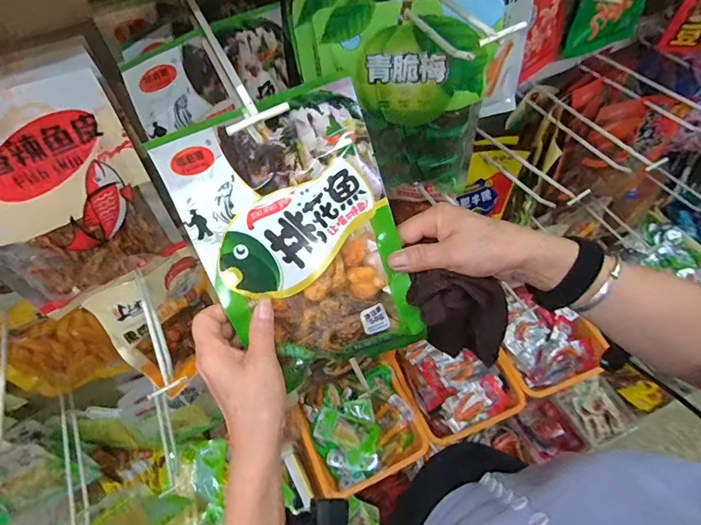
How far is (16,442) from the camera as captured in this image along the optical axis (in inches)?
31.05

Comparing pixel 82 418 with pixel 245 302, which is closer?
pixel 245 302

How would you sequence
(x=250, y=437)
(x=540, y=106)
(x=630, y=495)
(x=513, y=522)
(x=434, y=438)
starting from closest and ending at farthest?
(x=630, y=495) < (x=513, y=522) < (x=250, y=437) < (x=540, y=106) < (x=434, y=438)

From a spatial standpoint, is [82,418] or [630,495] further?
[82,418]

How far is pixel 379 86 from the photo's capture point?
468mm

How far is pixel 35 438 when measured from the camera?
0.817 m

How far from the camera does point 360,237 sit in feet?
1.252

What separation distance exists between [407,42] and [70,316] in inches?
23.57

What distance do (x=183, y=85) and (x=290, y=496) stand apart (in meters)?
0.986

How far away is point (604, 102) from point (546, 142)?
8.95 inches

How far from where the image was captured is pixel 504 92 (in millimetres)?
643

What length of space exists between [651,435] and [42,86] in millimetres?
1582

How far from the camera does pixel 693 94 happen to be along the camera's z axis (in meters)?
0.836

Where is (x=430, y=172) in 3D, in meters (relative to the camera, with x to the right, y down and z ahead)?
(0.102, -0.114, 0.556)

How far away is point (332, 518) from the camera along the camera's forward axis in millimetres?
358

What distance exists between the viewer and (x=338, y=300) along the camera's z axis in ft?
1.239

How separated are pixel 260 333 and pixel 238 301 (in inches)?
1.70

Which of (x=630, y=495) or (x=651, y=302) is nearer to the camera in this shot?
(x=630, y=495)

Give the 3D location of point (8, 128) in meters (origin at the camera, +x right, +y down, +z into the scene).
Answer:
(-0.273, -0.107, 0.350)

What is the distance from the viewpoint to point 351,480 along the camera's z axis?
1120 mm

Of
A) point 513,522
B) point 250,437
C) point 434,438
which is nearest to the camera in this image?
point 513,522

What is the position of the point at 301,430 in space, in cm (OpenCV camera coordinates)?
(-13.4, 45.6, 118.8)

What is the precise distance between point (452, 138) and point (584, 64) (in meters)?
0.509
